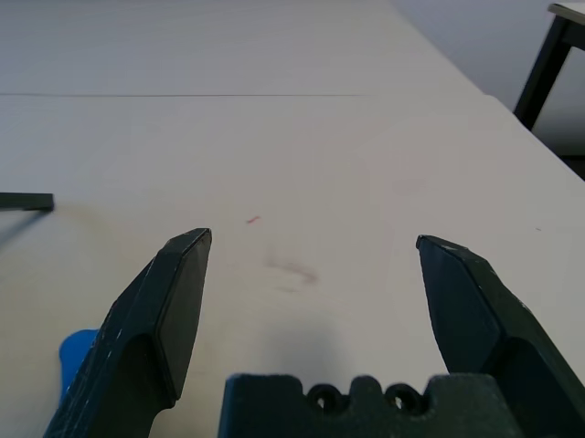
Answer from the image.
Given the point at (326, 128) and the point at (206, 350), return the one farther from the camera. point at (326, 128)
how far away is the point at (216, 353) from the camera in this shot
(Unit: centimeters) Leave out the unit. 16.3
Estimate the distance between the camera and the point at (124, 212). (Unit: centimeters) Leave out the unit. 22.8
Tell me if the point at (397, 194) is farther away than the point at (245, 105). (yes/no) No
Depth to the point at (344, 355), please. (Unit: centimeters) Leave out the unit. 15.9
